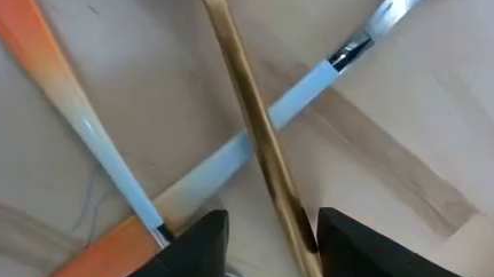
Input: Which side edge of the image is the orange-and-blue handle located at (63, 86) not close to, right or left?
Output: right
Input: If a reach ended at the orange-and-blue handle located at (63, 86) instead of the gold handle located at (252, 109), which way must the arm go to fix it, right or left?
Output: right
